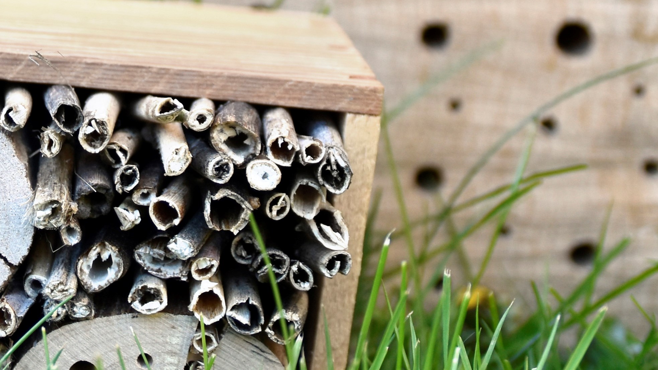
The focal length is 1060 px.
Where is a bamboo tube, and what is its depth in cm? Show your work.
Pixel: (54, 189)
Edges: (48, 228), (64, 143)
Size in the image = √((64 - 48)² + (228 - 143)²) = 86 px
True size ≈ 3.0 cm
Distance = focal length · true size / size in the image = 1060 · 3.0 / 86 = 37.0 cm
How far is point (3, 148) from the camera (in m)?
0.377
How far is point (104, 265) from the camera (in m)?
0.397
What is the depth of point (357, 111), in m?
0.400
